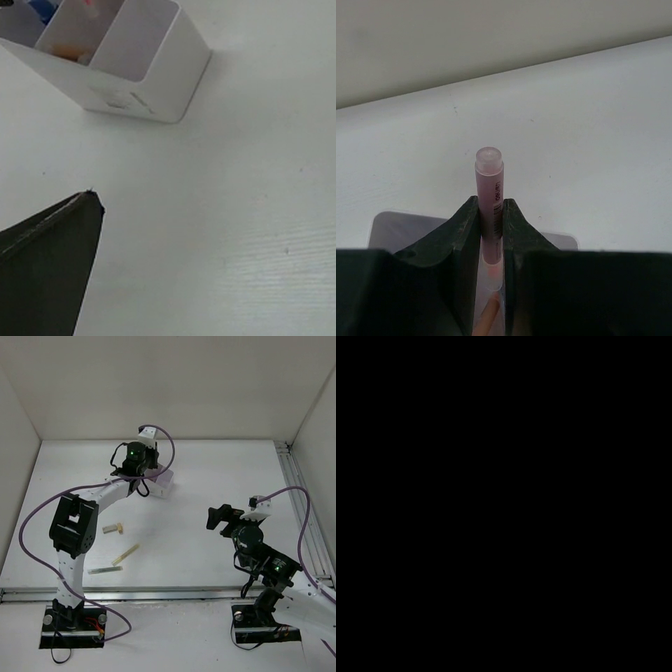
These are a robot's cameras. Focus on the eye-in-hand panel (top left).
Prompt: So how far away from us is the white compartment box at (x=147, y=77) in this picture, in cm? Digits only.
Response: 43.4

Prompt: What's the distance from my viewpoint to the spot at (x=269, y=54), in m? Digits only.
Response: 0.466

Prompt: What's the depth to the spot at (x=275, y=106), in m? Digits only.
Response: 0.435

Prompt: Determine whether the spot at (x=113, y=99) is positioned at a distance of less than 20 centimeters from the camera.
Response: no

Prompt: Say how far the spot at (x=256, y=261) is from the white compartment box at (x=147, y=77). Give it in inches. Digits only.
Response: 7.2

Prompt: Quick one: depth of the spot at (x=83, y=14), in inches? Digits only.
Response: 19.2

